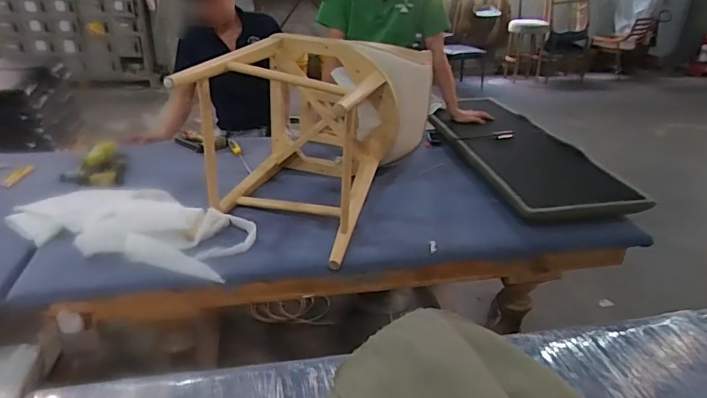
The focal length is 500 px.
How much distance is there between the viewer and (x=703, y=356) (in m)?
1.188

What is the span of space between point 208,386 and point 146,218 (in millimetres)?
525

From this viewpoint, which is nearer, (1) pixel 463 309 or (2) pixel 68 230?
(2) pixel 68 230

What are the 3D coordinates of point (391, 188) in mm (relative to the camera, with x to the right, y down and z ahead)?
(127, -35, 1667)

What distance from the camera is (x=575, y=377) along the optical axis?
116.0cm

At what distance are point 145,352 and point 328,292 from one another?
3.798ft

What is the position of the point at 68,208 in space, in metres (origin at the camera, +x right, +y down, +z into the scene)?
(-0.814, 0.026, 1.428)

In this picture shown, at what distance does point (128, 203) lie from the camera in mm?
1420

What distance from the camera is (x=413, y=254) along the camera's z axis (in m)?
1.360

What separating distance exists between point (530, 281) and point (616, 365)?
0.370 metres

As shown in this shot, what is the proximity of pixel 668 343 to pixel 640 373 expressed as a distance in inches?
6.40

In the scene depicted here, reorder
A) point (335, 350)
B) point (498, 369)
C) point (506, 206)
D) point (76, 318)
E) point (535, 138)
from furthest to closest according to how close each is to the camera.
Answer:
point (335, 350) → point (535, 138) → point (506, 206) → point (76, 318) → point (498, 369)

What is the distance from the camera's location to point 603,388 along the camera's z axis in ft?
3.659

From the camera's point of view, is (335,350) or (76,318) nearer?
(76,318)

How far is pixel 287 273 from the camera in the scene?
135.0 cm

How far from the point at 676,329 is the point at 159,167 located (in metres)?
1.817

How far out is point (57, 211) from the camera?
4.684ft

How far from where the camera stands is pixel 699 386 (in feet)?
3.593

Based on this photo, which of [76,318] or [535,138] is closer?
[76,318]

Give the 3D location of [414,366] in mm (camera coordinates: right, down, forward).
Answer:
(124, 341, 1019)

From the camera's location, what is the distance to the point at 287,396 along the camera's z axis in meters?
1.060

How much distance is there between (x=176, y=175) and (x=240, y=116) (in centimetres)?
47.3

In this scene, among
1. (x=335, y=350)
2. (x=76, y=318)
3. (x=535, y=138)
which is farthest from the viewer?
(x=335, y=350)
